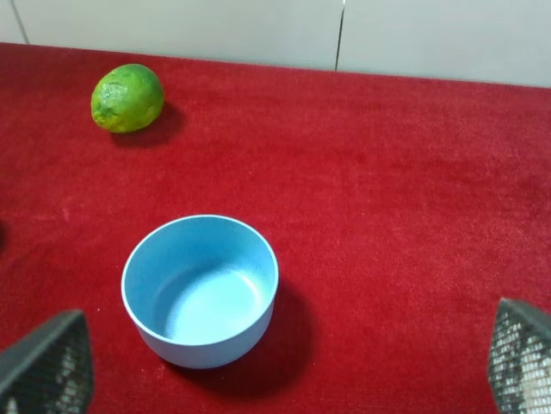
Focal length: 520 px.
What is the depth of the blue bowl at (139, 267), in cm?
40.4
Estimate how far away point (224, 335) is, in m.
0.41
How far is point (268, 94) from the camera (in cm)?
63.0
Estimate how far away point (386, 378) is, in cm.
39.8
